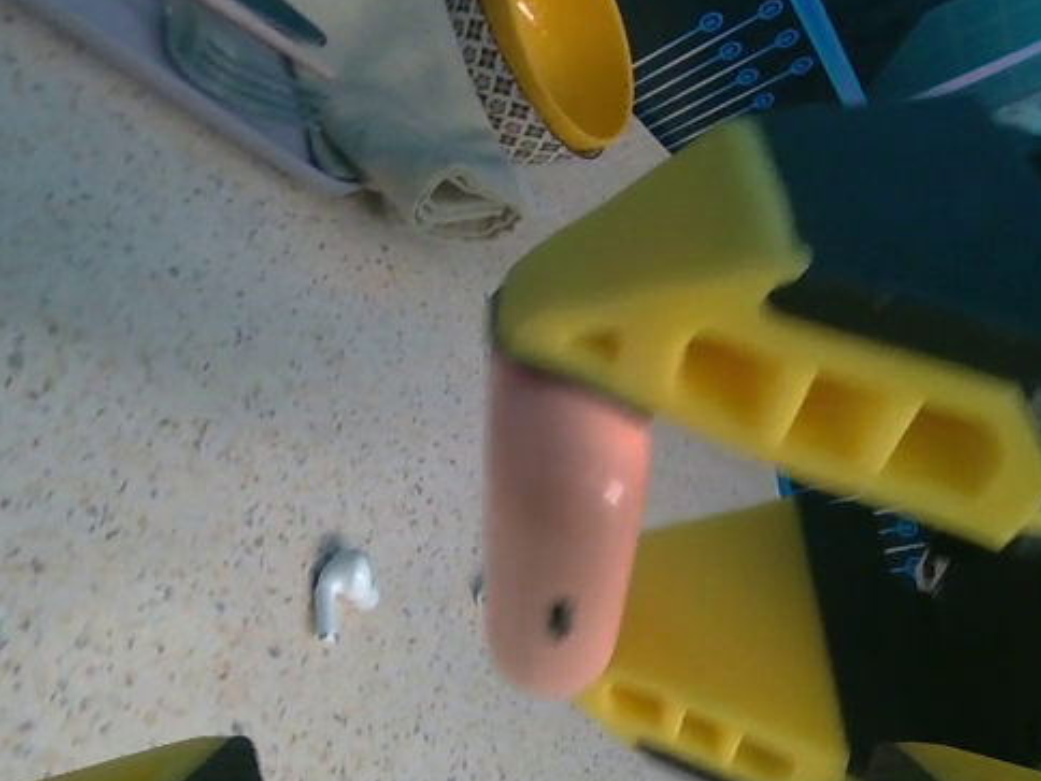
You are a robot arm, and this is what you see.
is the closed pink case thinner than 47 mm across
Answer yes or no.
yes

How far off is the closed pink case from whoever took this picture? (Unit: millimetres) Leave out the unit.
104

